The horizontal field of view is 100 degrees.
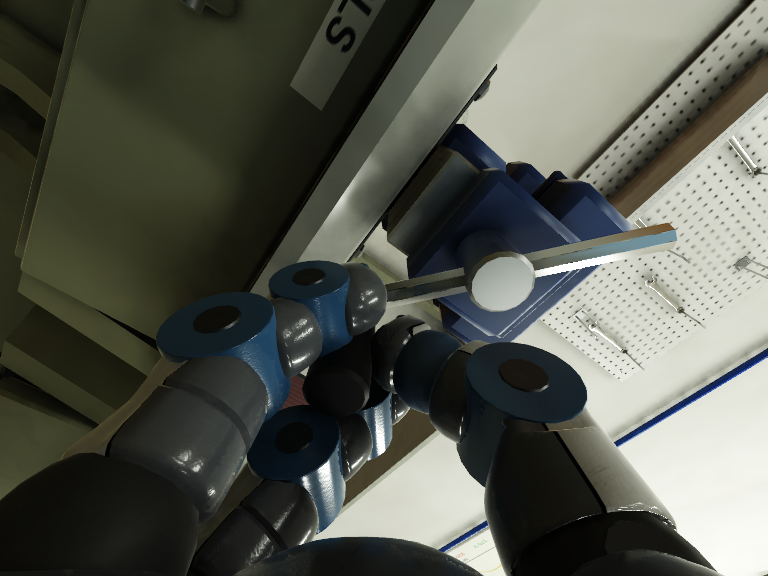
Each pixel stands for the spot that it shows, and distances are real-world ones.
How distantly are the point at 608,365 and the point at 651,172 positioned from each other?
0.59 meters

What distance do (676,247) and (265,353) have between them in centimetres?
110.4

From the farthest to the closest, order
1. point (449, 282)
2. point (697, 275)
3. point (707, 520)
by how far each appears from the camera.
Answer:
point (707, 520) > point (697, 275) > point (449, 282)

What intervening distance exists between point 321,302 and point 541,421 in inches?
2.12

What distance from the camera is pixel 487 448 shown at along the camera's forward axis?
2.88 inches

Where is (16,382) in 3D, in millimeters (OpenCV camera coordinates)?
(-300, 77, 266)

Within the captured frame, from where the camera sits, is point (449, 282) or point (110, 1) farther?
point (110, 1)

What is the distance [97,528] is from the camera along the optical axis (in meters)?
0.04

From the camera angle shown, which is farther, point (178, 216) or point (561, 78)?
point (561, 78)

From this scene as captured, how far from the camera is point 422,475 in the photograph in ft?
4.33

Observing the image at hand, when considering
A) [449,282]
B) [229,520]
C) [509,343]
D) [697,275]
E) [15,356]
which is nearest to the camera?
[229,520]

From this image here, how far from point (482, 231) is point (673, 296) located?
42.83 inches

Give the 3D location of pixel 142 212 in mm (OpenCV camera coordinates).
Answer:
(-139, -43, 187)

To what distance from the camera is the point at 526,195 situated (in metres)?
0.13

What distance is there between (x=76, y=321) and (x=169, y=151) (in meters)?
0.16

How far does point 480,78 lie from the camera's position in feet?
0.42

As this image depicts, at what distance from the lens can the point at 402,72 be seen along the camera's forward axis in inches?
4.42

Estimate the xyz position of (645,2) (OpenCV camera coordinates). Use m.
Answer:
(0.515, -0.562, 0.641)

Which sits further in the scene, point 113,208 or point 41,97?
point 41,97

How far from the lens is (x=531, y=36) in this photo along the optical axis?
67.0 centimetres

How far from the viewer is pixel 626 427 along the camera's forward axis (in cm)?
116.7

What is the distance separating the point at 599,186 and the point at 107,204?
3.009 ft

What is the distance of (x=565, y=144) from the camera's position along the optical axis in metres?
0.76
